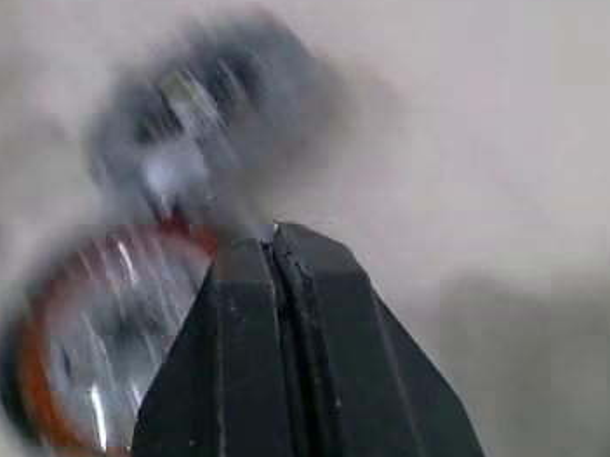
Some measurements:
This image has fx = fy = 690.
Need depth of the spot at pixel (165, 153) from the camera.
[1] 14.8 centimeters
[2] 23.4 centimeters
[2] 23.4 centimeters
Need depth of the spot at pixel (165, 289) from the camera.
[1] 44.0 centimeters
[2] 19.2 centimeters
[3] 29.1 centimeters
[2] 19.2 centimeters
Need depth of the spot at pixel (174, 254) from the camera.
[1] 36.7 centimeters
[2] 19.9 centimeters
[2] 19.9 centimeters
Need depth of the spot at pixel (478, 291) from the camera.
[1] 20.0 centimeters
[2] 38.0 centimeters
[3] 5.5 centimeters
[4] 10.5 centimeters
[1] 20.0 centimeters
